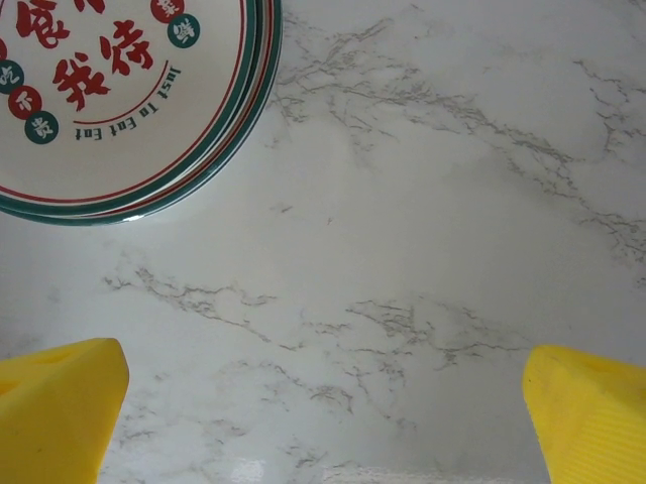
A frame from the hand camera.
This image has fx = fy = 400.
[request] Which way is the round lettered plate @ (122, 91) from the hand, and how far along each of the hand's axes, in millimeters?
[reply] left by 102, up by 42 and forward by 134
